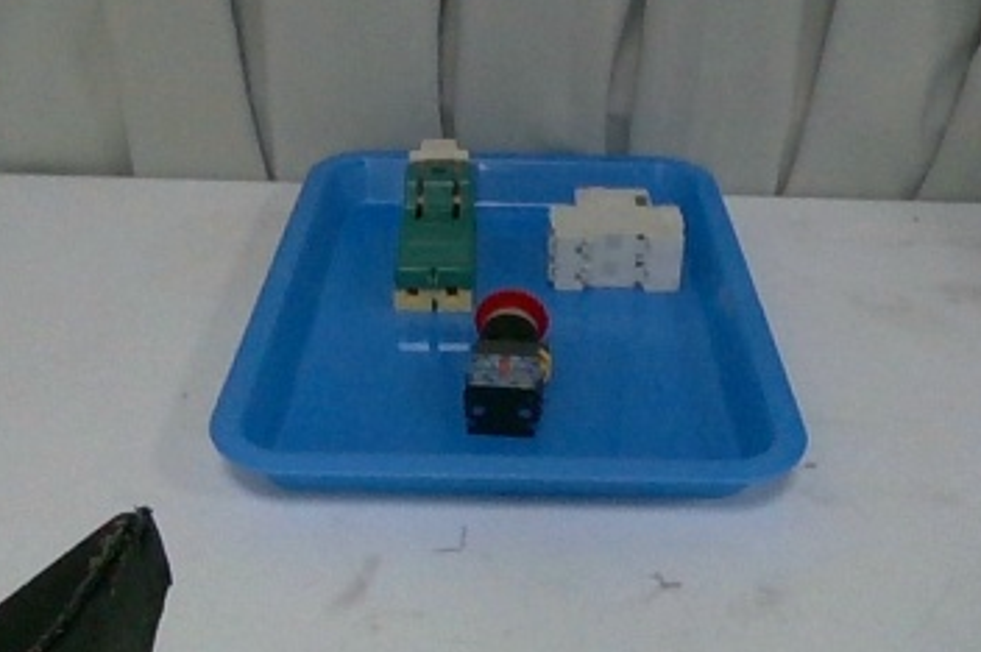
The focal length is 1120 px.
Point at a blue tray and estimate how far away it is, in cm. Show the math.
Position in the image: (723, 413)
Opposite edges: (250, 324), (771, 330)
Apparent size = sqrt((771 - 250)^2 + (330 - 324)^2) = 521 px
Physical size ≈ 26.0 cm
Depth = focal length * physical size / apparent size = 1120 * 26.0 / 521 = 55.9 cm
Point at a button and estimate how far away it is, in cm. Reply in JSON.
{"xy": [508, 363], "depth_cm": 52.4}
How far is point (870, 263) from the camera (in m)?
0.684
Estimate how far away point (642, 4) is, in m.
0.687
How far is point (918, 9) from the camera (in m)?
0.669
